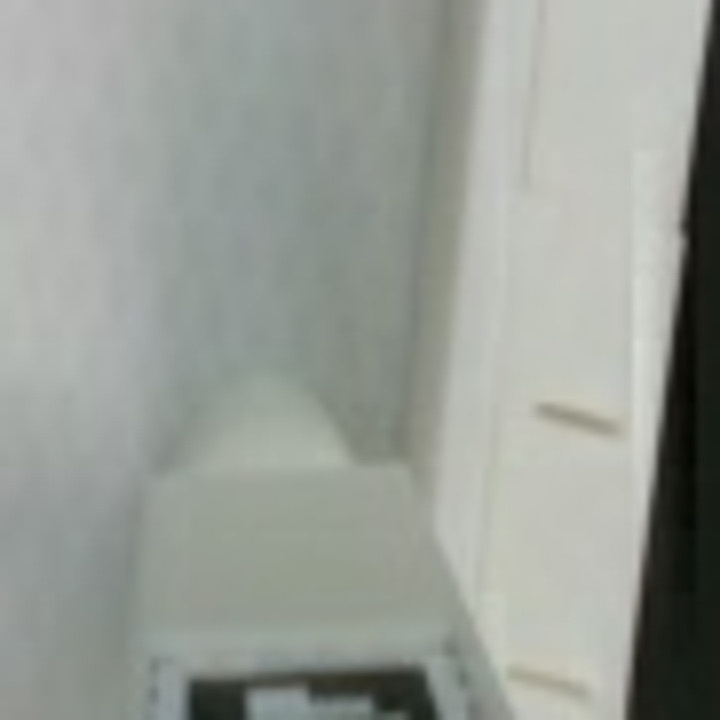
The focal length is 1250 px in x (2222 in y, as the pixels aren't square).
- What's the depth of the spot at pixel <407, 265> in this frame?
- 185 millimeters.
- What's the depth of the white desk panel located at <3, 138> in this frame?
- 175 millimeters.
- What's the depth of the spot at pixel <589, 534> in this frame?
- 164 millimeters.
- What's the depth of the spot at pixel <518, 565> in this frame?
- 164 millimeters.
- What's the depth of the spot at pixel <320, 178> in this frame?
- 182 millimeters.
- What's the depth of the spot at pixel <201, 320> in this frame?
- 181 millimeters.
